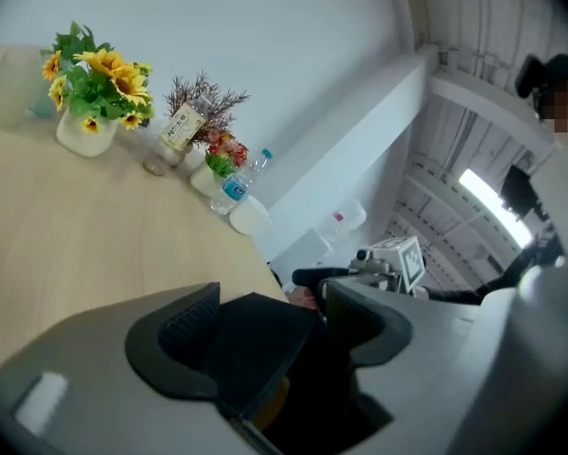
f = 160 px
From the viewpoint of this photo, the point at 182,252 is 0.236 meters away.
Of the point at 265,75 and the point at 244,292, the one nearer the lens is the point at 244,292.
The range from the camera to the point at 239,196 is 0.417 meters.
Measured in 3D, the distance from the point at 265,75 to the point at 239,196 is 0.676 meters.
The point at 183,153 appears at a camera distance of 0.369 meters.
